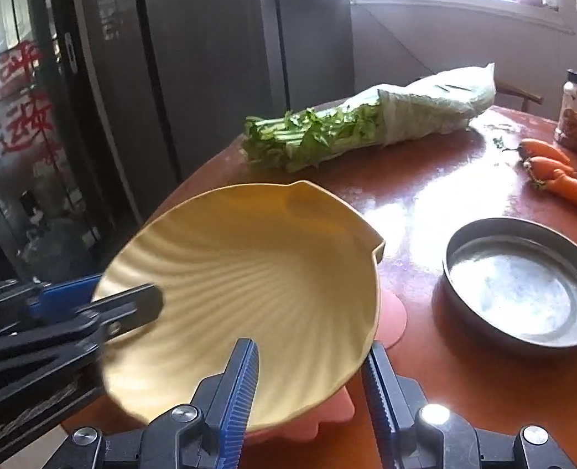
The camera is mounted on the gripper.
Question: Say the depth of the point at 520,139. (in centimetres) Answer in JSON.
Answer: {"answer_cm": 45.6}

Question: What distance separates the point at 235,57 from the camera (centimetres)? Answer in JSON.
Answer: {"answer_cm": 86.3}

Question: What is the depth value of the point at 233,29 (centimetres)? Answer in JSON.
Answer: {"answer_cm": 81.1}

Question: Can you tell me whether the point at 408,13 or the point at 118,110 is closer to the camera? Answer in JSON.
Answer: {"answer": "point at 408,13"}

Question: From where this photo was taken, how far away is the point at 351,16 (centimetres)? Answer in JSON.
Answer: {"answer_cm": 119.6}

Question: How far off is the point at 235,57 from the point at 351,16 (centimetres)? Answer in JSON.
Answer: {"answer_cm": 66.0}

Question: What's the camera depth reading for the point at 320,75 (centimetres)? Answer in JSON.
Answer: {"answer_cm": 108.9}

